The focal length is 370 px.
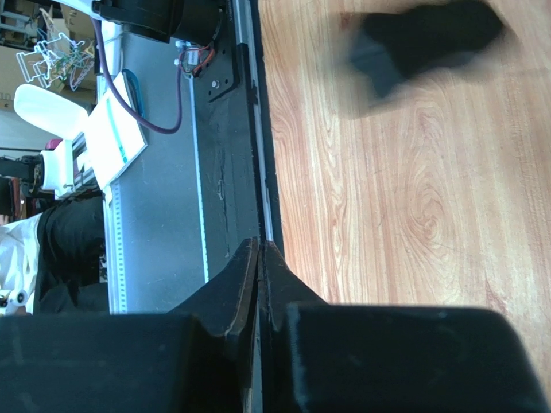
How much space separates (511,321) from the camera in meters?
0.247

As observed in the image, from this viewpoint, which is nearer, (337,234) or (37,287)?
(337,234)

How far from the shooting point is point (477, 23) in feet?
0.851

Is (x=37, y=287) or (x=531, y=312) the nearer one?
(x=531, y=312)

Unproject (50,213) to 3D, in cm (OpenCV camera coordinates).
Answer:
(-69.4, 2.0, 110.4)

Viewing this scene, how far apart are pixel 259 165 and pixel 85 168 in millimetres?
675

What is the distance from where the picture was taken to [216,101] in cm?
50.1

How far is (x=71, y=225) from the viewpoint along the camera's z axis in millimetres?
1062

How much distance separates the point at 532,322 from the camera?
0.239 meters

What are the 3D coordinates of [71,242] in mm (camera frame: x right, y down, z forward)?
(-609, 109, 1071)

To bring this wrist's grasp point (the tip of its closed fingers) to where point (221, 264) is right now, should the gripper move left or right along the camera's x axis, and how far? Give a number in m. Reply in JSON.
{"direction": "left", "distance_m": 0.066}

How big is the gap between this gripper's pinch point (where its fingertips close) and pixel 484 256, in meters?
0.187

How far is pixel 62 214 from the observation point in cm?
107.7

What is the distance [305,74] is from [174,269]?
38.1cm

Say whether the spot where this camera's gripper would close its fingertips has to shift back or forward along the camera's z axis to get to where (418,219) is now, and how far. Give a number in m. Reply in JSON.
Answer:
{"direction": "forward", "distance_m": 0.145}

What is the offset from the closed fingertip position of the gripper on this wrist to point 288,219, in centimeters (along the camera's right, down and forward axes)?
(2.2, -0.2, 25.6)

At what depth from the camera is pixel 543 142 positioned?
23.3 centimetres

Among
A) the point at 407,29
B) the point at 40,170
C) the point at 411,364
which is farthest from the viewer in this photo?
the point at 40,170

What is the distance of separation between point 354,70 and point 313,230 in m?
0.156

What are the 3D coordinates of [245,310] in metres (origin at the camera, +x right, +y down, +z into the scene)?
(-0.007, 0.023, 0.083)

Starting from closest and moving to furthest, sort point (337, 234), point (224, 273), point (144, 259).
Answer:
point (224, 273) < point (337, 234) < point (144, 259)

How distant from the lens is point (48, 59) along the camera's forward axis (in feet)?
11.169

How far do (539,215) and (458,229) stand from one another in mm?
50

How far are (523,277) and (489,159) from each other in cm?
7.9

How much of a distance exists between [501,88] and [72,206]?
3.615 ft

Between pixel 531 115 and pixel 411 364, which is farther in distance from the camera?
pixel 531 115

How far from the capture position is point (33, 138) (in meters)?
3.470
